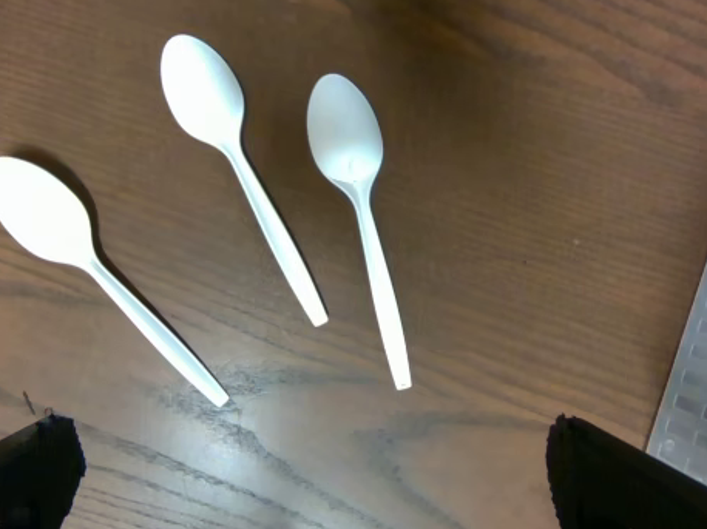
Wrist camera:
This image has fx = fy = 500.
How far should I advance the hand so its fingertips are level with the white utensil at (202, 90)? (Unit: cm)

20

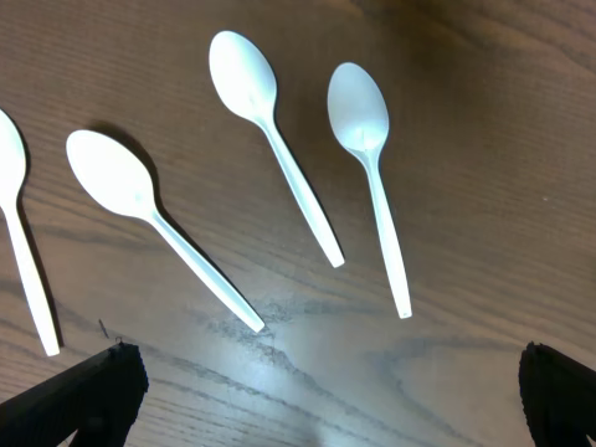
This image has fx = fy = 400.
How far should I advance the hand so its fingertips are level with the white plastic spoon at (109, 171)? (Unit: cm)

17

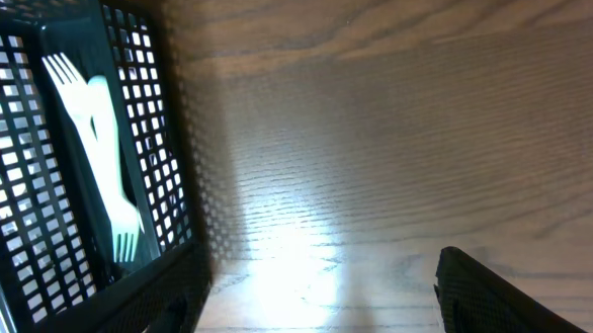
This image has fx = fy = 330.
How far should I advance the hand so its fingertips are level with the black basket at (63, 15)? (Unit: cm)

20

